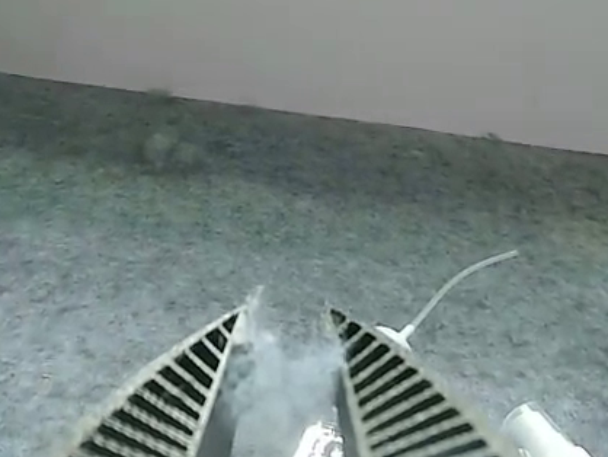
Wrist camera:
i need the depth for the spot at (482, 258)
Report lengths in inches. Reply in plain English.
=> Along the camera's viewing axis, the spot at (482, 258) is 15 in out.
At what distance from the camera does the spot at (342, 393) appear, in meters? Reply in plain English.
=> Seen from the camera, the spot at (342, 393) lies at a depth of 0.11 m.
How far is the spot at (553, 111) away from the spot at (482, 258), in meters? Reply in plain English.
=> In the real scene, the spot at (553, 111) and the spot at (482, 258) are separated by 0.18 m, point to point.
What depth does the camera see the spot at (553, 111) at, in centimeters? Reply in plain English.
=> The spot at (553, 111) has a depth from the camera of 49 cm.
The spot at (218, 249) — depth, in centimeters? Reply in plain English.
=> Looking through the camera, the spot at (218, 249) is about 33 cm away.
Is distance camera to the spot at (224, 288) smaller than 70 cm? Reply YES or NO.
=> YES
